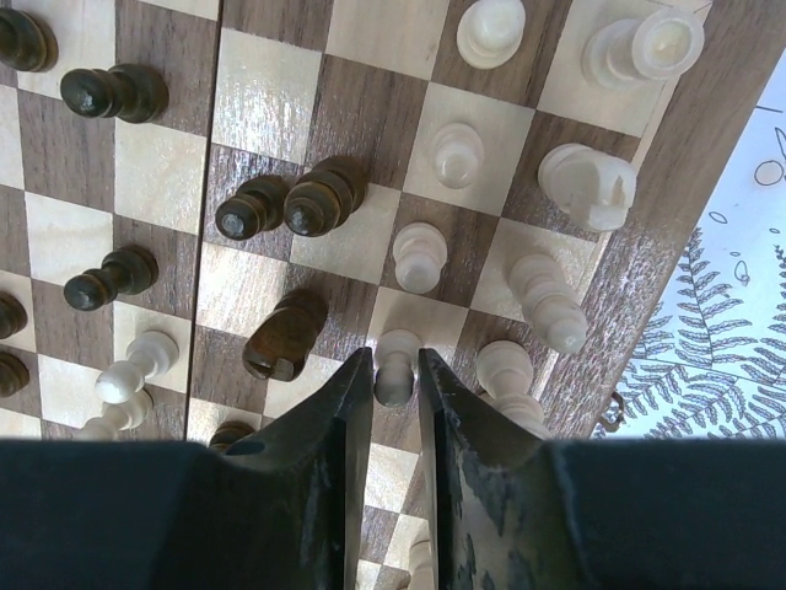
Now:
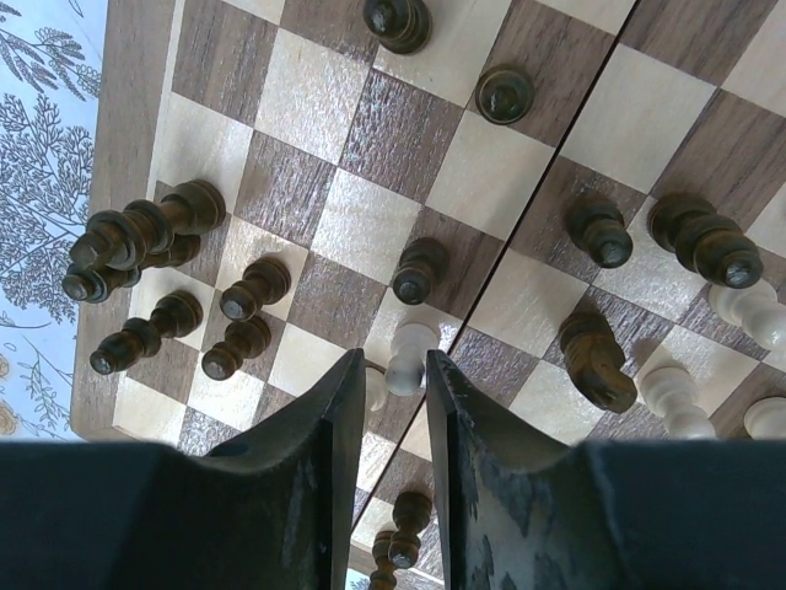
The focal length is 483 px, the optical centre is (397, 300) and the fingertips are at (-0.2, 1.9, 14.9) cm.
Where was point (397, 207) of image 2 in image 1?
[91, 220]
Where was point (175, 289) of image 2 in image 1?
out of view
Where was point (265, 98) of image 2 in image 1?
out of view
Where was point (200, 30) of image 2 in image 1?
out of view
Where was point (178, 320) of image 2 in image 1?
out of view
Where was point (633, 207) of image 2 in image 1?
[295, 179]
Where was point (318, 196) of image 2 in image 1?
[18, 222]
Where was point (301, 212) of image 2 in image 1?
[9, 241]
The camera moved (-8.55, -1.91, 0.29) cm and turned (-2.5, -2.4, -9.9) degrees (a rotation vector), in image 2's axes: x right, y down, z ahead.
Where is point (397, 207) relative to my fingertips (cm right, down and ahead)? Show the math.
Match in image 1: (91, 220)
Lens distortion: small
Without the rotation = (91, 220) rotated by (2.5, 2.4, 9.9) degrees = (135, 151)
Parallax in x = 135 − 397 = -262 px
Pixels from centre = 135 − 397 = -262 px
Depth = (focal length × move right − pixels from centre × move ahead) / parallax = (483 × (-8.55) − (-262) × 0.29) / (-262) = (-4129.65 − (-75.98)) / (-262) = -4053.67 / (-262) = 15.5 cm
Right of the camera = (x − centre x) × depth / focal length = (397 − 397) × 15.5 / 483 = 0.0 cm
Down from the camera = (y − centre y) × depth / focal length = (207 − 300) × 15.5 / 483 = -3.0 cm
Offset = (right, down, depth) − fingertips = (0.0, -3.0, 15.5) − (-0.2, 1.9, 14.9) = (0.2, -4.9, 0.6) cm
Is that point where the fingertips would close? no
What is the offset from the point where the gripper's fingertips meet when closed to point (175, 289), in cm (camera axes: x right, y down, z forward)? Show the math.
Match in image 1: out of view, so can't triangulate
Estimated depth ≈ 18.4 cm
Right of the camera = (x − centre x) × depth / focal length = (175 − 397) × 18.4 / 483 = -8.5 cm
Down from the camera = (y − centre y) × depth / focal length = (289 − 300) × 18.4 / 483 = -0.4 cm
Offset = (right, down, depth) − fingertips = (-8.5, -0.4, 18.4) − (-0.2, 1.9, 14.9) = (-8.3, -2.3, 3.5) cm
Is that point where the fingertips would close? no
